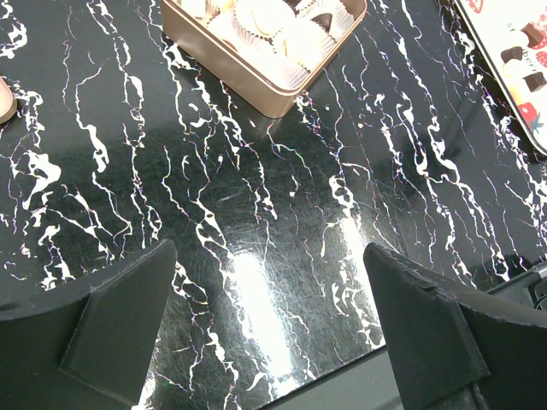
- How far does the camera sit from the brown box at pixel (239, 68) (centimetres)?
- 35.2 centimetres
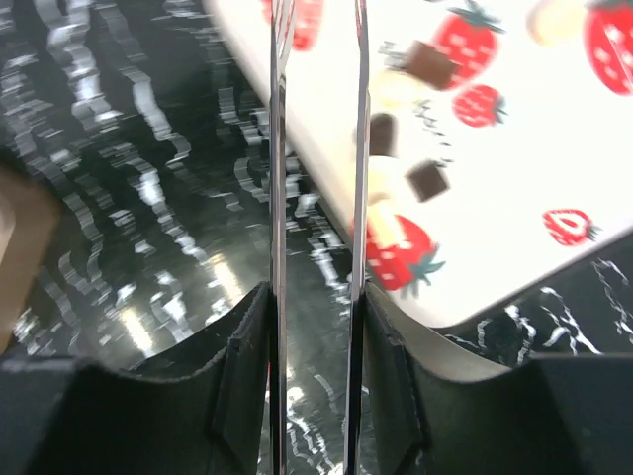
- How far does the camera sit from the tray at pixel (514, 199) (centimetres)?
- 31.2 centimetres
